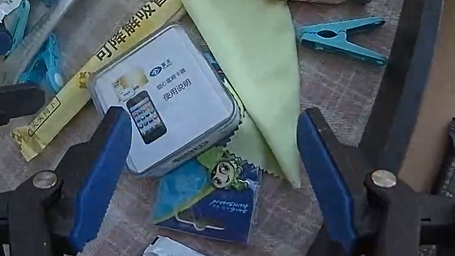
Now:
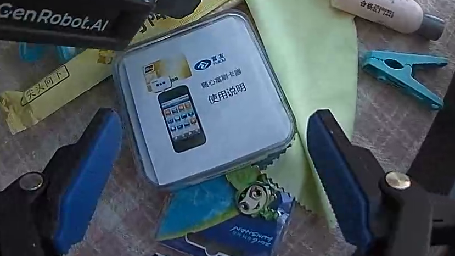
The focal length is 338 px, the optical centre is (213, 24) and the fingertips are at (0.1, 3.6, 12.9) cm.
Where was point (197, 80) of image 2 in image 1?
[153, 84]
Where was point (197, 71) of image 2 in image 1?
[152, 77]
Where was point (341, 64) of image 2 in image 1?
[279, 45]
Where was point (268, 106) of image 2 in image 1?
[211, 92]
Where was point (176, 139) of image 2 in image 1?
[144, 134]
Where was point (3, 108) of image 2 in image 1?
[17, 142]
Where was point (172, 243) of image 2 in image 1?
[167, 223]
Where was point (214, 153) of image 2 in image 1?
[175, 139]
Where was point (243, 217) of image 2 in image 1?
[218, 191]
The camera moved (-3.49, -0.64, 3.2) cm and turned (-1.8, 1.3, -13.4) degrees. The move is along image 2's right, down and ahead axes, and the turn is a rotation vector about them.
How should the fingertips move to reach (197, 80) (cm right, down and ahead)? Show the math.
Same point in image 1: (153, 84)
Lens distortion: small
Without the rotation = (153, 84) rotated by (1.8, -1.3, 13.4) degrees = (134, 57)
Parallax in x = 134 - 197 = -63 px
Pixels from centre = 134 - 213 = -79 px
Depth = (focal length · move right - pixels from centre · move ahead) / parallax = (338 · (-3.49) - (-79) · 3.2) / (-63) = (-1179.62 - (-252.8)) / (-63) = -926.82 / (-63) = 14.7 cm
Right of the camera = (x - centre x) · depth / focal length = (197 - 213) · 14.7 / 338 = -0.7 cm
Down from the camera = (y - centre y) · depth / focal length = (80 - 24) · 14.7 / 338 = 2.4 cm
Offset = (right, down, depth) - fingertips = (-0.7, 2.4, 14.7) - (0.1, 3.6, 12.9) = (-0.8, -1.2, 1.8) cm
Between the fingers? no
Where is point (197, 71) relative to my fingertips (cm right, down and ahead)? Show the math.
Same point in image 1: (152, 77)
Lens distortion: small
Without the rotation = (152, 77) rotated by (1.8, -1.3, 13.4) degrees = (135, 50)
Parallax in x = 135 - 197 = -62 px
Pixels from centre = 135 - 213 = -78 px
Depth = (focal length · move right - pixels from centre · move ahead) / parallax = (338 · (-3.49) - (-78) · 3.2) / (-62) = (-1179.62 - (-249.6)) / (-62) = -930.02 / (-62) = 15.0 cm
Right of the camera = (x - centre x) · depth / focal length = (197 - 213) · 15.0 / 338 = -0.7 cm
Down from the camera = (y - centre y) · depth / focal length = (71 - 24) · 15.0 / 338 = 2.1 cm
Offset = (right, down, depth) - fingertips = (-0.7, 2.1, 15.0) - (0.1, 3.6, 12.9) = (-0.8, -1.5, 2.1) cm
Between the fingers? no
